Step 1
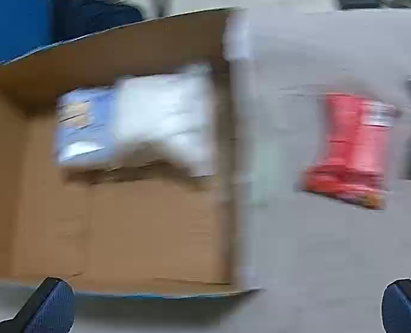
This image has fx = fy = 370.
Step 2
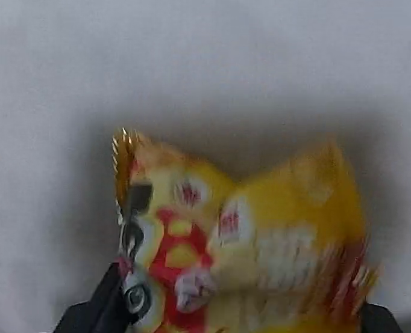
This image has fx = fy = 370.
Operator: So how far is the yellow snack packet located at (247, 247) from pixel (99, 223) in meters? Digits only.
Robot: 0.074
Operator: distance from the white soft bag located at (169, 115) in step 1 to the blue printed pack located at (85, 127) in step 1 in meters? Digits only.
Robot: 0.121
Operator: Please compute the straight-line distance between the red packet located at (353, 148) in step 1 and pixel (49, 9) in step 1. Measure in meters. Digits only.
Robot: 0.890
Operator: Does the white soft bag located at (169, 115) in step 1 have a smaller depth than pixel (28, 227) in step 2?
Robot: no
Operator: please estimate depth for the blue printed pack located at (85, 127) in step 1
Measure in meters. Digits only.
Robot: 0.427
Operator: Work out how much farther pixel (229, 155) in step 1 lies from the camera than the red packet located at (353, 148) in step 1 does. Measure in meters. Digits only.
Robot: 0.054
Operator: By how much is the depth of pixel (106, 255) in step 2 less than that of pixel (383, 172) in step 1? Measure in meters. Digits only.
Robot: 0.217
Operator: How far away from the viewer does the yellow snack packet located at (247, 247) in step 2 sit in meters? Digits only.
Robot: 0.087
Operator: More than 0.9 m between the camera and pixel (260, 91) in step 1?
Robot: no
